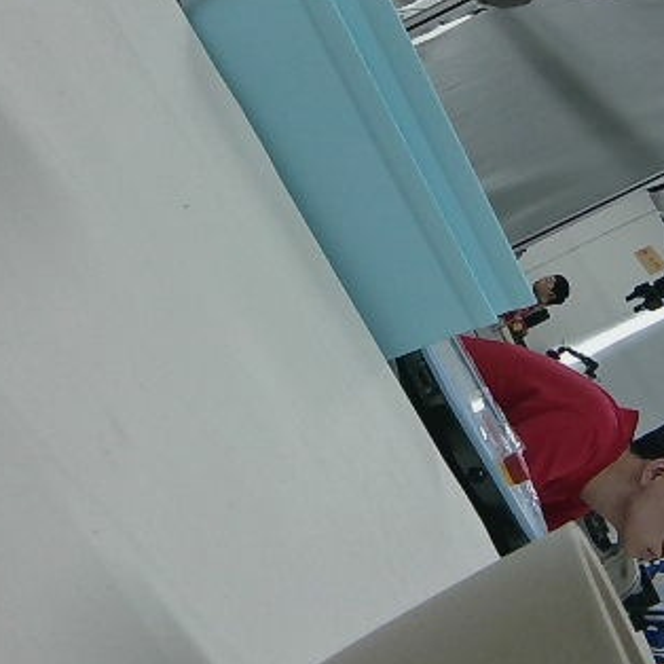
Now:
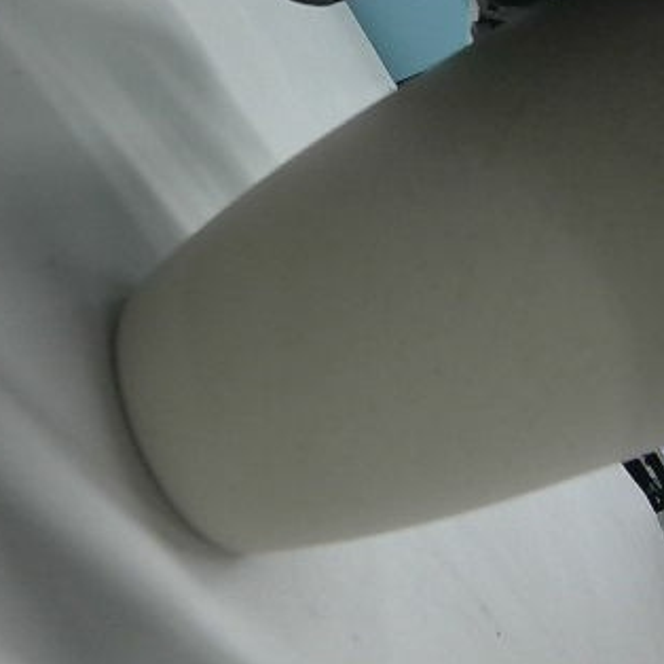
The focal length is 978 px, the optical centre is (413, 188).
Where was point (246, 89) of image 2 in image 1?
[266, 474]
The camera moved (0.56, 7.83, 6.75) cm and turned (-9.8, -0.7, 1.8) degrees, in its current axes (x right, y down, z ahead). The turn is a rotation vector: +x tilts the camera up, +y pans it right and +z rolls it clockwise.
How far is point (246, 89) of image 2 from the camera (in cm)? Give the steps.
Match in image 1: (266, 474)
Lens distortion: small
Corrected for the turn = (266, 474) rotated by (9.8, 0.7, -1.8) degrees = (289, 303)
Parallax in y = 303 − 89 = 214 px
Pixels from centre = 303 − 188 = 115 px
Depth = (focal length × move down − pixels from centre × move ahead) / parallax = (978 × 7.83 − 115 × 6.75) / 214 = (7657.74 − 776.25) / 214 = 6881.49 / 214 = 32.2 cm
